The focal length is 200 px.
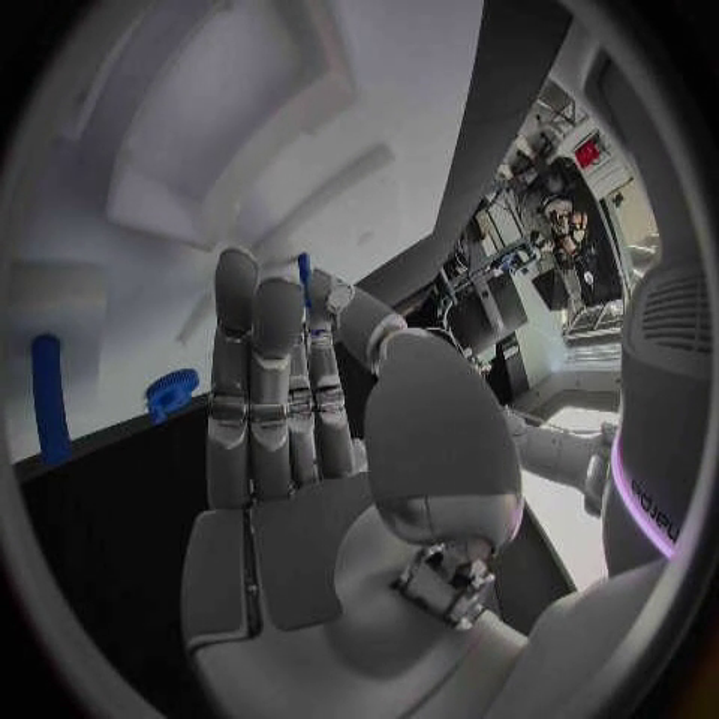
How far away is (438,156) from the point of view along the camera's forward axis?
0.105 metres

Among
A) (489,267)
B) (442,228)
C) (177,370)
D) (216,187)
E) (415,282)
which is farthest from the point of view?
(489,267)

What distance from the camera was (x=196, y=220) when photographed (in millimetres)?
64

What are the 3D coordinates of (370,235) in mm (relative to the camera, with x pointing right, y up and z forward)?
(15, 88, 166)

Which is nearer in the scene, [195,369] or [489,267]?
[195,369]

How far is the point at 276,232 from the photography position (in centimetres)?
10.3

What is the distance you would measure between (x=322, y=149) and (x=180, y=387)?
216 millimetres

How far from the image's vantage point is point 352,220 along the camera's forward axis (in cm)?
13.3

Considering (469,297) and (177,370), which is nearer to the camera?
(177,370)

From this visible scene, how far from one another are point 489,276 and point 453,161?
1.397 meters

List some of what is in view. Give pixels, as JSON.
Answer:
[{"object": "blue peg", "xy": [50, 396]}]

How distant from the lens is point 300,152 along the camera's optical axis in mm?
66

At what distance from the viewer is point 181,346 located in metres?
0.136

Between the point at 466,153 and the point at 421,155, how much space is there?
0.195 ft

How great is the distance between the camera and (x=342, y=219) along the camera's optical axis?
0.125 metres

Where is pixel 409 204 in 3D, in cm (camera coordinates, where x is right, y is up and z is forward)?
(4.8, 10.5, 14.9)

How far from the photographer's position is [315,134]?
0.204 ft

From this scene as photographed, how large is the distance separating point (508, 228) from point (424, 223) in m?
3.486
